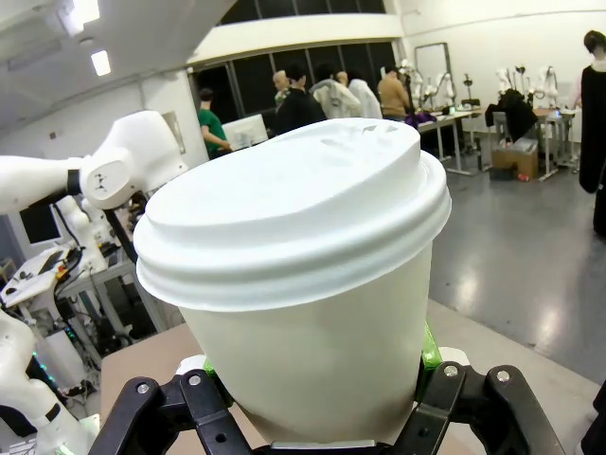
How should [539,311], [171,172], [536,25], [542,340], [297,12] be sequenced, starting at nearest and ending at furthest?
[171,172] → [542,340] → [539,311] → [536,25] → [297,12]

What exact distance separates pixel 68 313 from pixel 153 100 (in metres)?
4.743

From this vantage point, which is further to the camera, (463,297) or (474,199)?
(474,199)

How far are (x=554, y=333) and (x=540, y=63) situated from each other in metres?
4.152

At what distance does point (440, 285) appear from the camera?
2345 mm

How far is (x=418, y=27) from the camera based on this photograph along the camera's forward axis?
5.524 meters

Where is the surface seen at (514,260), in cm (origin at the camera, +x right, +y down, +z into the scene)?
(165.0, 19.5, 234.3)

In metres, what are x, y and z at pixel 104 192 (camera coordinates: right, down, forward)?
(-0.295, -0.063, 0.453)

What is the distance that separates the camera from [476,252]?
102.02 inches

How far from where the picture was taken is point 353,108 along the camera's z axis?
3.299 meters

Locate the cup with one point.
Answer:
(303,285)

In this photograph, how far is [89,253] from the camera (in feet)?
6.237

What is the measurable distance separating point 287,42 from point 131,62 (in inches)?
118.83

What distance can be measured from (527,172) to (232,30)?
17.547ft

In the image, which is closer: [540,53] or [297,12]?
[540,53]

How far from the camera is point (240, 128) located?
462.3cm

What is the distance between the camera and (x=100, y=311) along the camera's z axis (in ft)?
7.185

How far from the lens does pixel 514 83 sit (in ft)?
13.432
